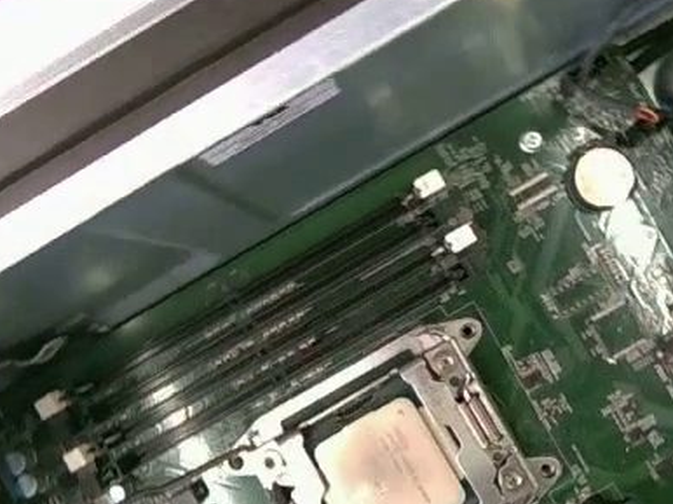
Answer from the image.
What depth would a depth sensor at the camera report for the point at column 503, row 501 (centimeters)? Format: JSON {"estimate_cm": 22.8}
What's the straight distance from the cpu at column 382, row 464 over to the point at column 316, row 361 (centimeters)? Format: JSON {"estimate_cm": 4.2}
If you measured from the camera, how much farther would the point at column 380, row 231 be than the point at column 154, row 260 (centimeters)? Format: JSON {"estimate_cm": 4.5}
